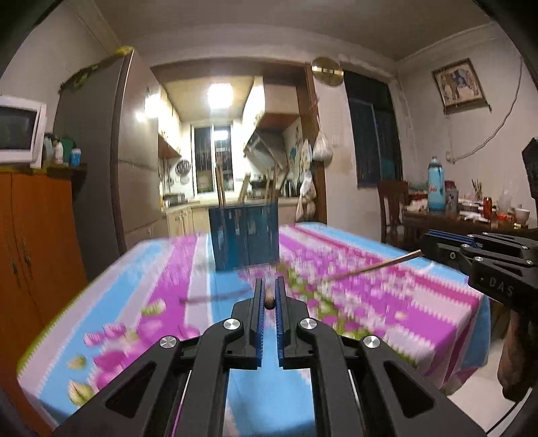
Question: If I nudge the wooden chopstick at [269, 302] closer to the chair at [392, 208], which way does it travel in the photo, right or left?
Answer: right

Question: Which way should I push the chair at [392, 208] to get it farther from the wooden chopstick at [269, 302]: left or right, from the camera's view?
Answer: right

